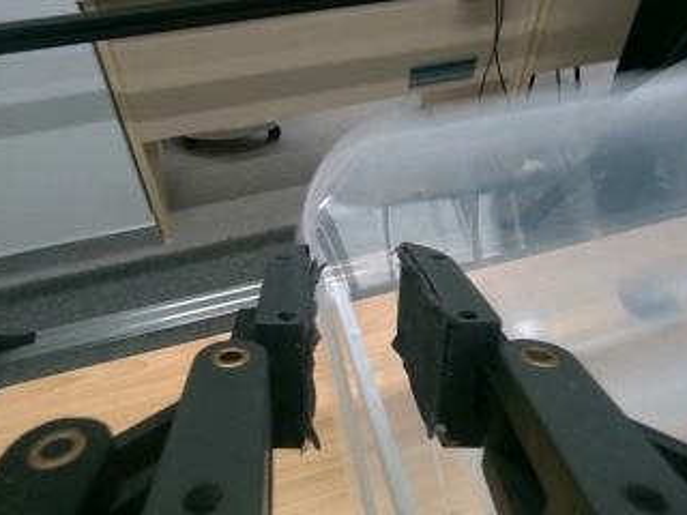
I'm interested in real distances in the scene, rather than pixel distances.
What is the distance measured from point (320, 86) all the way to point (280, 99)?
12.0 centimetres

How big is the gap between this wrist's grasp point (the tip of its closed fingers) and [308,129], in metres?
1.891

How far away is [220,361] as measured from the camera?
0.069m

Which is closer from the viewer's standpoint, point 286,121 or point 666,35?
point 666,35

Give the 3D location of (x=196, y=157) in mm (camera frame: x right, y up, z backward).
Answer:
(-575, 389, -1774)

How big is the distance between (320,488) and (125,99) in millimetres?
1123

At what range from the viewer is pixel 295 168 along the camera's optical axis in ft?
5.625

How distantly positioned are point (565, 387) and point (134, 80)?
1262mm

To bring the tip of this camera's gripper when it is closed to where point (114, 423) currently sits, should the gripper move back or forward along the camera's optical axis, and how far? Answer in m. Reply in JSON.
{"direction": "forward", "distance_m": 0.209}

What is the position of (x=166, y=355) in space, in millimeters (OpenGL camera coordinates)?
(-144, -79, -368)

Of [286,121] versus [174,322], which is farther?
[286,121]

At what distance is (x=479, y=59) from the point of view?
4.677 ft

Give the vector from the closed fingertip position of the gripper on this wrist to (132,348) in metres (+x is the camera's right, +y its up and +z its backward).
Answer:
(-0.521, -0.217, -0.991)

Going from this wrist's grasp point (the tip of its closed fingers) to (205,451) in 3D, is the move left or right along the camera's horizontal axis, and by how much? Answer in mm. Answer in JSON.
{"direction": "left", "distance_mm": 17}

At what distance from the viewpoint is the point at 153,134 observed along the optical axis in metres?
1.209

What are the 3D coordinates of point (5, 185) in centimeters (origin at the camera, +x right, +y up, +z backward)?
(-86.4, 18.4, -111.9)

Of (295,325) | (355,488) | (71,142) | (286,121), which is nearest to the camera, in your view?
(295,325)

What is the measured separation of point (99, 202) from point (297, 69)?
0.656 metres

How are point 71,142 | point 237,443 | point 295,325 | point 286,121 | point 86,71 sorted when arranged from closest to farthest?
point 237,443, point 295,325, point 86,71, point 71,142, point 286,121

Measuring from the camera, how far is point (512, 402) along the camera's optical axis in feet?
0.223

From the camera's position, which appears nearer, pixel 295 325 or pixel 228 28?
pixel 295 325

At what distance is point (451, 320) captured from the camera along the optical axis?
0.260 ft

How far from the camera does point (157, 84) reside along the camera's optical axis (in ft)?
3.730

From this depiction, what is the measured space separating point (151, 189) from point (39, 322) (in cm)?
46.3

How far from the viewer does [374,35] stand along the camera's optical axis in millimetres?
1261

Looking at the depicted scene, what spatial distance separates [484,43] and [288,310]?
152.4cm

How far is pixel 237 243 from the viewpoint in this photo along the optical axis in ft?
4.627
